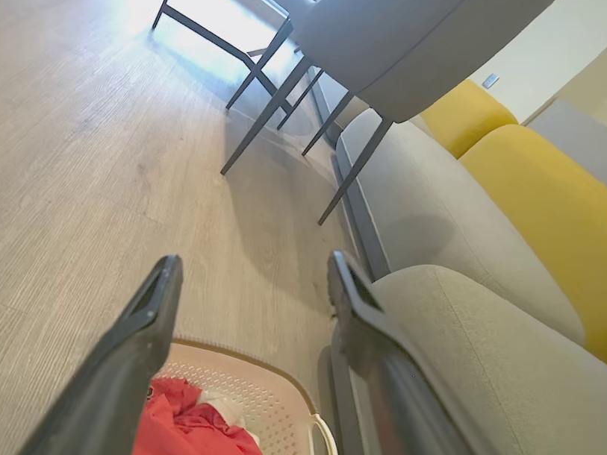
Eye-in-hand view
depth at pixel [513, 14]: 84.0 centimetres
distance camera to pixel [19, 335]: 48.3 centimetres
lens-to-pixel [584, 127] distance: 211.6 centimetres
